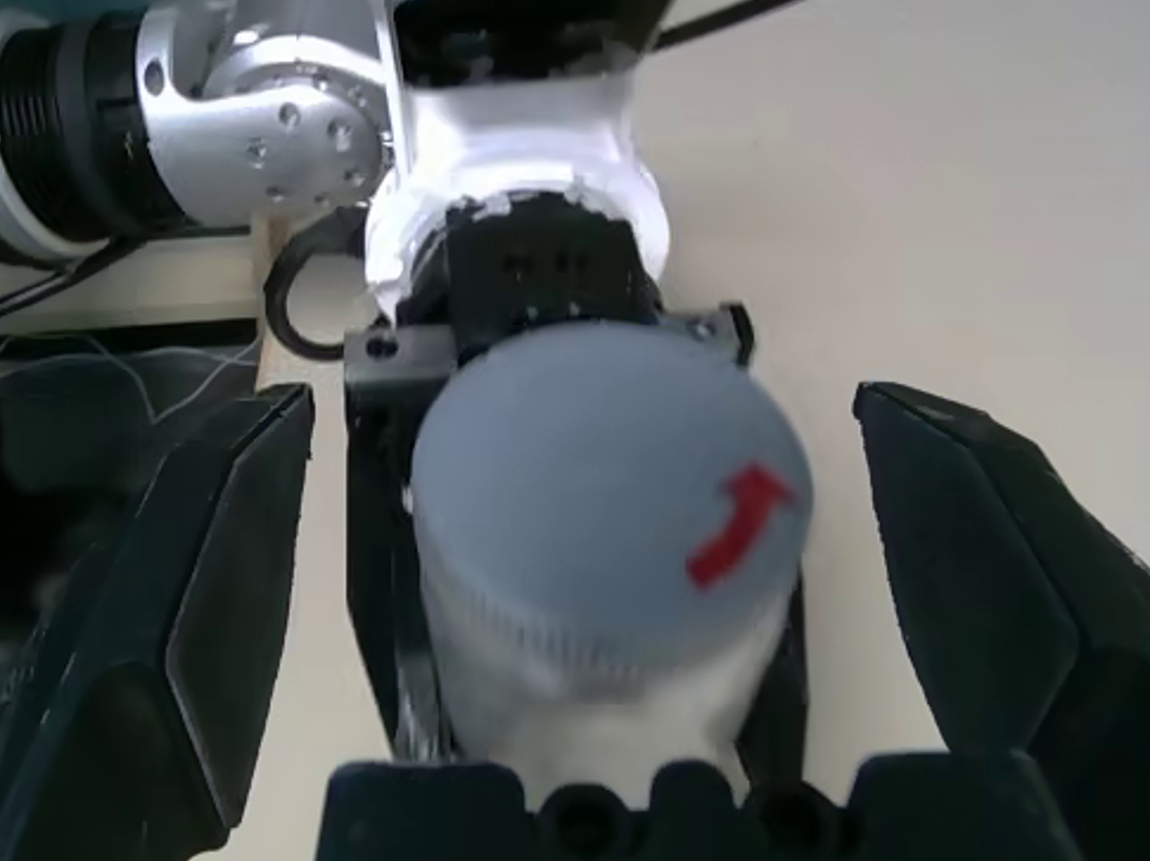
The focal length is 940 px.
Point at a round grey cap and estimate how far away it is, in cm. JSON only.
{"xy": [612, 482], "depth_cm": 11.1}
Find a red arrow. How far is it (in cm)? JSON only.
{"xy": [755, 492], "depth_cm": 11.1}
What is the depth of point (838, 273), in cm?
41.2
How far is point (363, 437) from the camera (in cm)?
16.8
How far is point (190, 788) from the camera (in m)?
0.087
